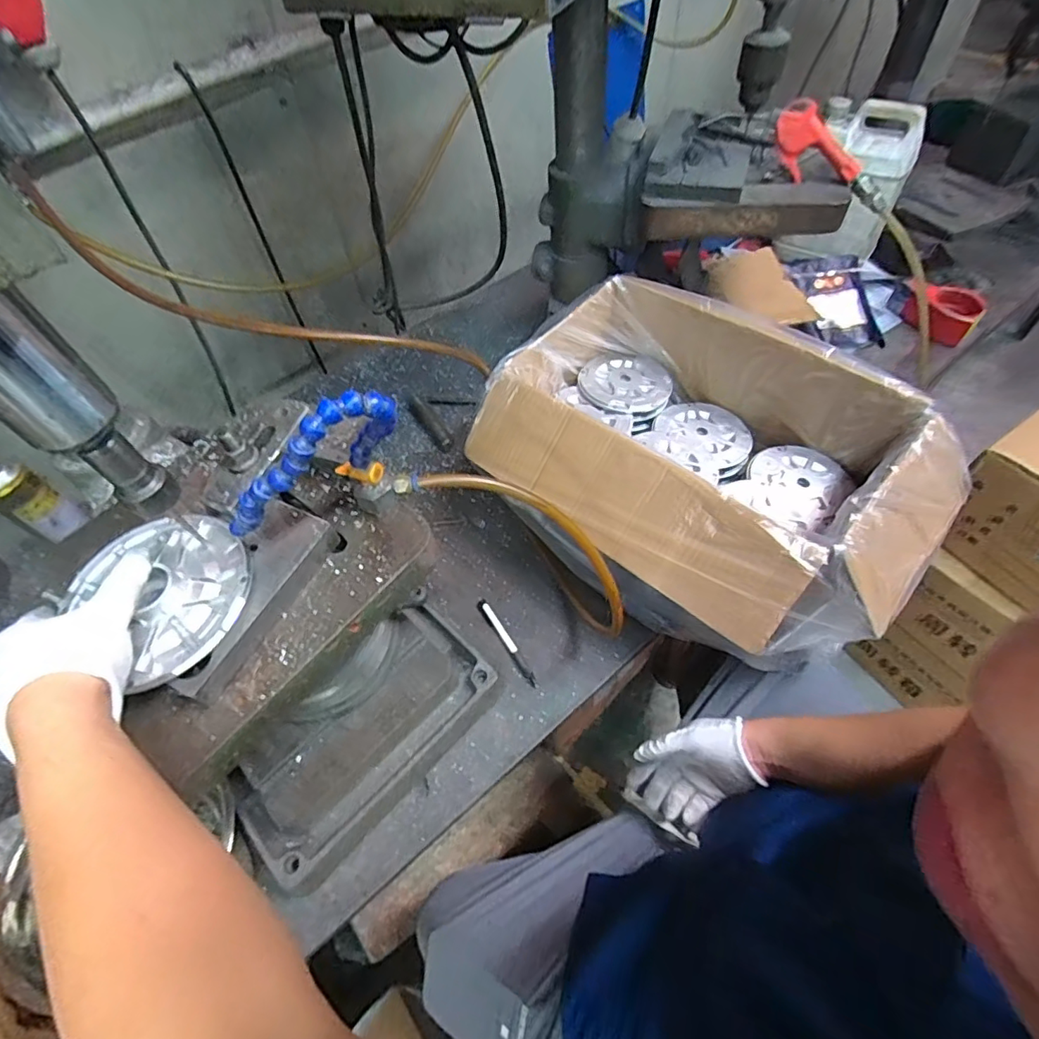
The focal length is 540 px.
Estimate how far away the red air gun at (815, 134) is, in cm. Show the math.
Edges: (792, 103), (851, 184)
Real size ≈ 12.6 cm
Size in the image = √((851 - 792)² + (184 - 103)²) = 100 px
Distance = focal length · real size / size in the image = 540 · 12.6 / 100 = 68.0 cm
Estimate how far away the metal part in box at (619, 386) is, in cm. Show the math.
Edges: (577, 375), (673, 392)
Real size ≈ 14.7 cm
Size in the image = √((673 - 577)² + (392 - 375)²) = 97 px
Distance = focal length · real size / size in the image = 540 · 14.7 / 97 = 81.8 cm
